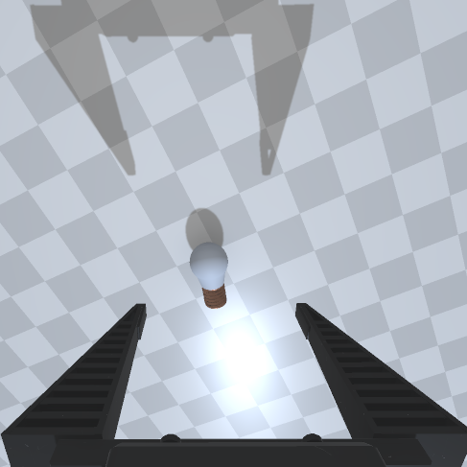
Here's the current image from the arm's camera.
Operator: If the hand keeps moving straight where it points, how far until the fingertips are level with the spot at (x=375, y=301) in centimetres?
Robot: 5.0
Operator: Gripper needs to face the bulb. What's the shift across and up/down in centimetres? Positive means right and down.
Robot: (-0.4, -0.3)
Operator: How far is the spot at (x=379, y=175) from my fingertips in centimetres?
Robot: 11.6
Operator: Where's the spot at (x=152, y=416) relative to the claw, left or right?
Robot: left
